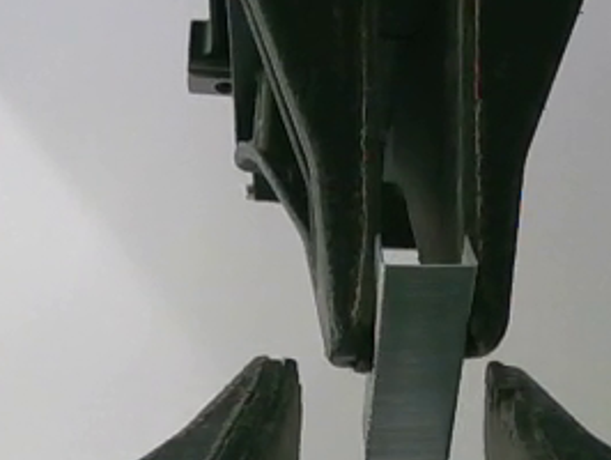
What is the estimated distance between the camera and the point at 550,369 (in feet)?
2.15

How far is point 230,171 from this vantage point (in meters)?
0.76

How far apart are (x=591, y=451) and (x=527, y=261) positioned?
0.61 m

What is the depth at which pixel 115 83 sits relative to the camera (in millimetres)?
809

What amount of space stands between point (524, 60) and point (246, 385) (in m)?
0.06

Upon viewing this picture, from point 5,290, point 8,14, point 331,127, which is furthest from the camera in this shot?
point 8,14

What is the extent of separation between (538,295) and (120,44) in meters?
0.43

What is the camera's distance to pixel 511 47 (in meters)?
0.14

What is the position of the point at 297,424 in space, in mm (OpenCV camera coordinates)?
(-1, 30, 142)

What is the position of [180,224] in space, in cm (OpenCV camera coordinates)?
(-9.9, -0.4, 74.7)

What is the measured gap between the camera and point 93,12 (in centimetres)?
84.2

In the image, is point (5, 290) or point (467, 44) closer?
point (467, 44)

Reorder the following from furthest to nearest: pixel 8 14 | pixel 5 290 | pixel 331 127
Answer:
1. pixel 8 14
2. pixel 5 290
3. pixel 331 127

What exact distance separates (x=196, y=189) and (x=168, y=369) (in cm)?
15.1

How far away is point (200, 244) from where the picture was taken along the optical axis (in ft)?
2.42

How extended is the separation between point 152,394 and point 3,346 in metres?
0.13

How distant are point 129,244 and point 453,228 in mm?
640

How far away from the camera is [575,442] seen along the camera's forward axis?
3.95 inches

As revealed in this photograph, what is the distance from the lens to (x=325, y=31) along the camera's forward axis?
0.444ft

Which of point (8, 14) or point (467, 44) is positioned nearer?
point (467, 44)

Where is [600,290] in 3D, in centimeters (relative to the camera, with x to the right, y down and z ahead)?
(22.7, 4.7, 67.3)

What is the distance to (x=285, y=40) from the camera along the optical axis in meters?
0.14
